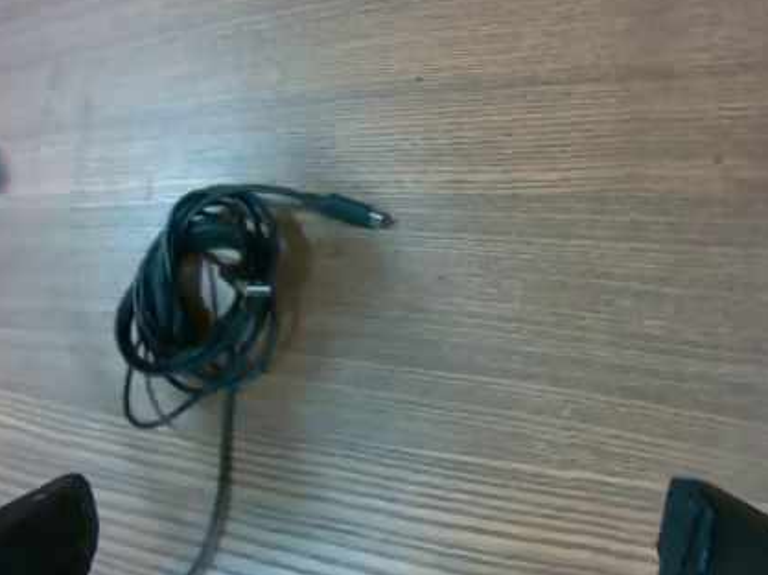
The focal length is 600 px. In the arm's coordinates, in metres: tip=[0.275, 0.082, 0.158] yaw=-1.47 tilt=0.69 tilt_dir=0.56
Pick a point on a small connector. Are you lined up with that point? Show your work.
Small connector: at (343, 209)
Where the gripper would land if it went straight down: (530, 440)
Offset right in the picture ≈ -0.088 m
Offset up in the picture ≈ 0.111 m
Picture right, in the arm's axes = (cos(yaw), sin(yaw)) = (cos(-1.47), sin(-1.47)) = (0.101, -0.995)
Picture up, in the arm's axes = (-sin(yaw), cos(yaw)) = (0.995, 0.101)
Move = offset right · picture right + offset up · picture up = -0.088 · (0.101, -0.995) + 0.111 · (0.995, 0.101) = (0.102, 0.099) m
Target = tip + move = (0.275, 0.082) + (0.102, 0.099) = (0.377, 0.181) m
Distance to move = √(0.102² + 0.099²) = 0.142 m
Lined up (within 0.02 m)? 0.142 ≥ 0.02, so no
